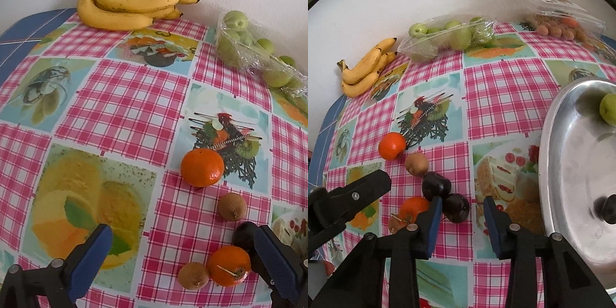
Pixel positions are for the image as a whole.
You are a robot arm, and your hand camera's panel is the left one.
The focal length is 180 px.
(1) Along the viewing direction, how far away is the kiwi at (193,275)? (Unit: centimeters) No need to be exact. Leave out the unit.
Solution: 11
(2) Measure the straight-line distance from the tangerine at (228,265) to the kiwi at (193,275). (Unit: centimeters) No need to be exact. Leave out the unit.
Solution: 3
(3) What's the distance from my viewpoint to the tangerine at (228,265)? (Unit: centimeters) No need to be exact. Leave out the unit.
Solution: 11
(4) In this image, which is closer: pixel (175,189) or pixel (213,65)?
Solution: pixel (175,189)
(5) How much distance separates the camera from pixel (153,231)? (Unit: centimeters) No need to be exact. Leave out the unit.
Solution: 14
(6) Depth estimate for pixel (306,54), please. (Unit: centimeters) No need to be exact. Leave out the unit.
Solution: 24
(7) Find the depth of pixel (46,203). (Unit: centimeters) No need to be exact. Leave out the unit.
Solution: 14
